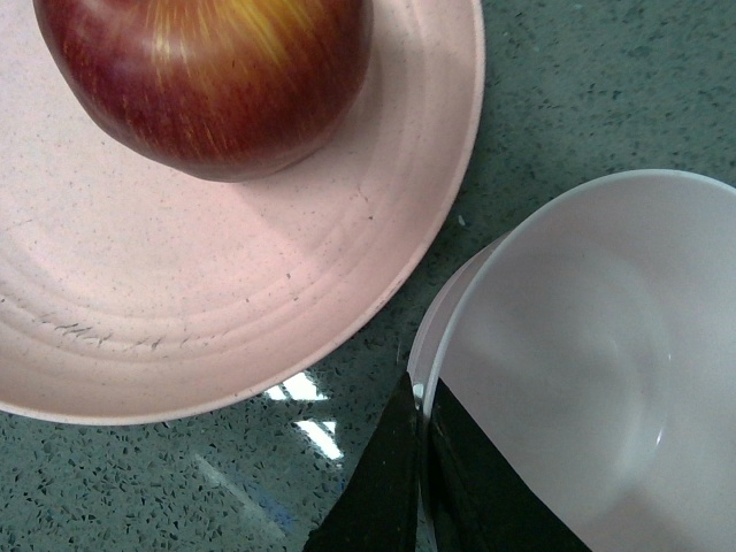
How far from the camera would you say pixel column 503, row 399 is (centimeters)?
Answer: 14.8 cm.
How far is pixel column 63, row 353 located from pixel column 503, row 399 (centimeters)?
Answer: 14.7 cm.
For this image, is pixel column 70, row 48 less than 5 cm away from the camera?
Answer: No.
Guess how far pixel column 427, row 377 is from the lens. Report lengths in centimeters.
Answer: 9.4 cm.
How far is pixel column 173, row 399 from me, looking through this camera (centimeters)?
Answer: 13.5 cm.
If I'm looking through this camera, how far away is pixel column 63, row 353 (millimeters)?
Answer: 152 mm.
